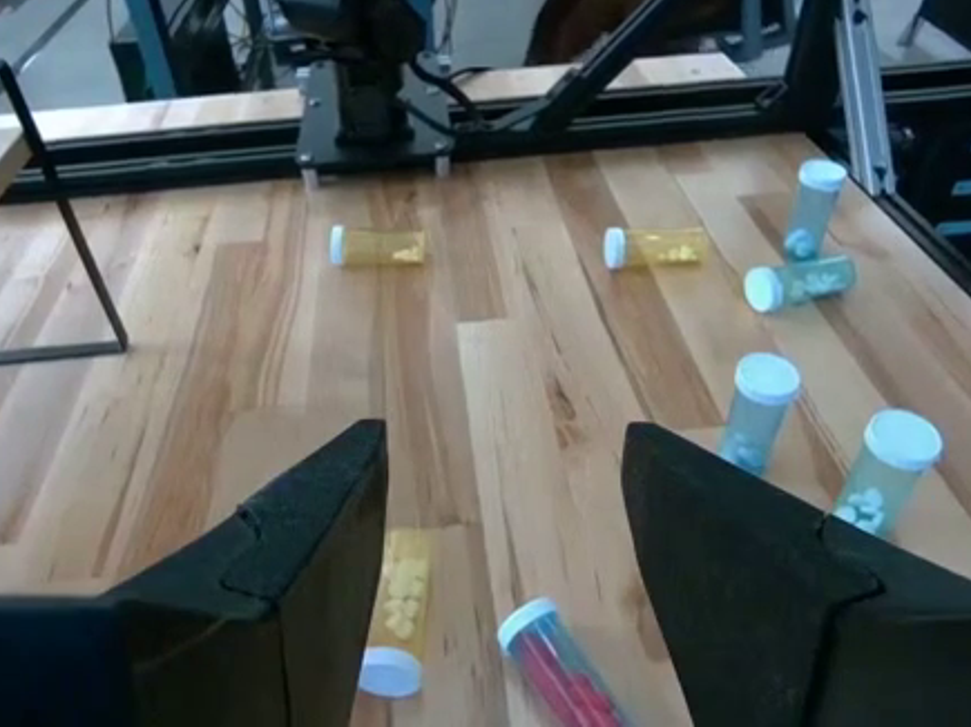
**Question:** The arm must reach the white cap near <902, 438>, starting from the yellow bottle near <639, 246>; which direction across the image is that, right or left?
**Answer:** right

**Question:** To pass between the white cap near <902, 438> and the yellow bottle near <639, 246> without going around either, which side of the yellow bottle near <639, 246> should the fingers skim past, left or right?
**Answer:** right

